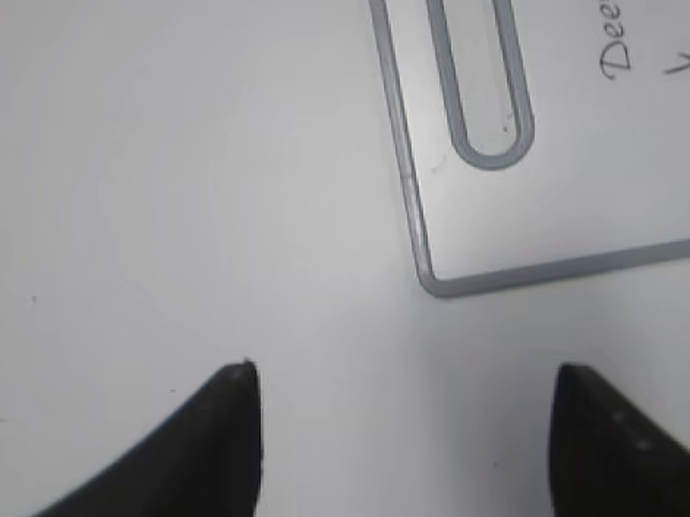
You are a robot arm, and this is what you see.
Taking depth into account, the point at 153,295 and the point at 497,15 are 22 centimetres apart.
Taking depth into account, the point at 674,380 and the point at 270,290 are 20 centimetres apart.
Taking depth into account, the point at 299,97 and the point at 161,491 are 30 centimetres apart.
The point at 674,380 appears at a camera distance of 33 centimetres.
